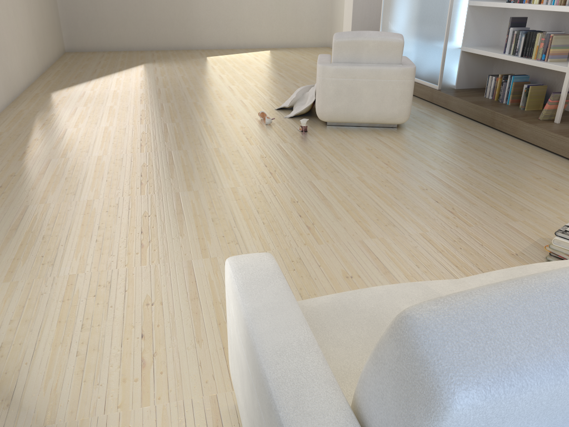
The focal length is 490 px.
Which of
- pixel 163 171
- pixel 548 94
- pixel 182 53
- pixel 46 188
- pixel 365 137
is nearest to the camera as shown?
pixel 46 188

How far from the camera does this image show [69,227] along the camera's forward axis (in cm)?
272

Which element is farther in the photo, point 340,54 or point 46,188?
point 340,54

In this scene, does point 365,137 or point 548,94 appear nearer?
point 365,137

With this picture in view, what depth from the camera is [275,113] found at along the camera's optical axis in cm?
518

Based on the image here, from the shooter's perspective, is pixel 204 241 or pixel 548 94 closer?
pixel 204 241

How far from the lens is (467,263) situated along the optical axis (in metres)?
2.41

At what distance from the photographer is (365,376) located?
83cm

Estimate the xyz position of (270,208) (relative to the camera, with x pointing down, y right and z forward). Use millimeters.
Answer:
(-32, -86, 2989)

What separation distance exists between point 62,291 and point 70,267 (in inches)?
7.9

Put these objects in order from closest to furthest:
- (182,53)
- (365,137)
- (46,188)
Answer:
(46,188)
(365,137)
(182,53)

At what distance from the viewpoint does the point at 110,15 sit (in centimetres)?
946

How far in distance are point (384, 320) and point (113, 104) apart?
16.0 ft

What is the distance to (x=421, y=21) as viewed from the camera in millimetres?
5804

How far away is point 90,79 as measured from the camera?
690cm

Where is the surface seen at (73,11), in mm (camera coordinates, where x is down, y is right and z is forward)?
(-3794, -3982, 9282)

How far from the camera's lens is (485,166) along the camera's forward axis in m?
3.73

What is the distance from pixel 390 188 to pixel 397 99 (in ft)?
4.93

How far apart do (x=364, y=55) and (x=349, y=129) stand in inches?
26.5

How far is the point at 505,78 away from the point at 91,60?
264 inches

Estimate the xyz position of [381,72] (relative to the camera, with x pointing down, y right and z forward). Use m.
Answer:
(-1.26, 0.87, 4.40)

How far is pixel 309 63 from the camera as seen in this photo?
849 cm

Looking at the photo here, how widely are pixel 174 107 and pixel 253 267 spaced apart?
4454 mm
